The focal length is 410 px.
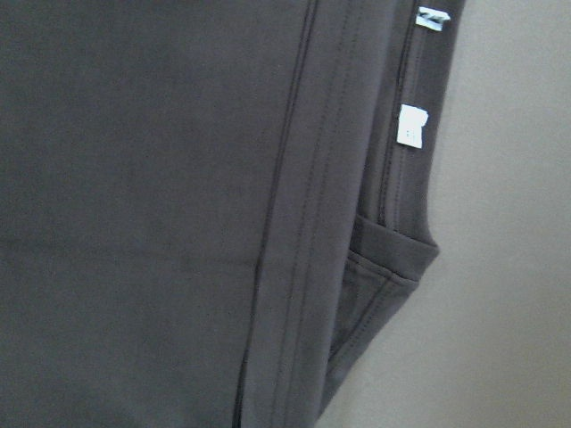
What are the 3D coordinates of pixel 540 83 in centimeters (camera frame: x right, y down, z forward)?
(12.9, -6.6, 20.9)

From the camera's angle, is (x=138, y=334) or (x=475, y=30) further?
(x=475, y=30)

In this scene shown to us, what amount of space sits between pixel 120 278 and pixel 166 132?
0.066m

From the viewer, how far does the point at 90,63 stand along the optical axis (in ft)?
0.576

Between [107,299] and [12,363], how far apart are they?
46 mm

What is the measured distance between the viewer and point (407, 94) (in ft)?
0.637

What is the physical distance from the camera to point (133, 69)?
0.584 ft

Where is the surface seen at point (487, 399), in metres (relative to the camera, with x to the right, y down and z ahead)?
(0.100, 0.093, 0.206)

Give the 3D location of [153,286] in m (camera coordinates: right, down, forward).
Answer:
(-0.058, 0.032, 0.180)

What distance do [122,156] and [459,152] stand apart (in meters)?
0.157

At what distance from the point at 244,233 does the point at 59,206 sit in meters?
0.079

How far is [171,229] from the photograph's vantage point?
181 millimetres

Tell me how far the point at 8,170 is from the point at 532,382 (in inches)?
10.44

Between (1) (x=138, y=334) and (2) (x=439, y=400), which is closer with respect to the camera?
(1) (x=138, y=334)

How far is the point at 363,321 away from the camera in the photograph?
19.3 cm

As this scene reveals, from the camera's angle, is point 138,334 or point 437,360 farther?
point 437,360

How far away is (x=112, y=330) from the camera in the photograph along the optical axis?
6.98 inches

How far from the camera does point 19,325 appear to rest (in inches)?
6.75

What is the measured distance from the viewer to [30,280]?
172mm

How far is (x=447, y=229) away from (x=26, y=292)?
0.628ft

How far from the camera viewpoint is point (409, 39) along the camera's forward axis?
19.4 cm
